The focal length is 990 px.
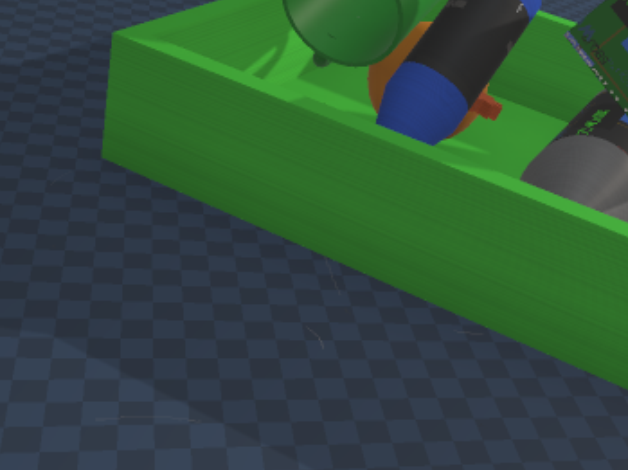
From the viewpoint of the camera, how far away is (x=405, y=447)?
1.355 ft

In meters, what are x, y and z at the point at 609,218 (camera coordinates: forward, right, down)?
(0.444, 0.135, -0.007)

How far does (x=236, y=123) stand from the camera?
0.518 m

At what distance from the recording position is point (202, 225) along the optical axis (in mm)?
534

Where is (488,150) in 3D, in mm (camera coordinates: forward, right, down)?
(660, 117, -57)

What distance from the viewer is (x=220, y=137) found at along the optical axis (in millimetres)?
527

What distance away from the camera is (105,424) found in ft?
1.322

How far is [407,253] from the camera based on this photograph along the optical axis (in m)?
0.496

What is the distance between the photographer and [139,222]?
1.732ft

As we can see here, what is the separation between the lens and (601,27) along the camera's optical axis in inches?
20.32

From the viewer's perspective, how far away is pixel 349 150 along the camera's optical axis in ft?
1.605
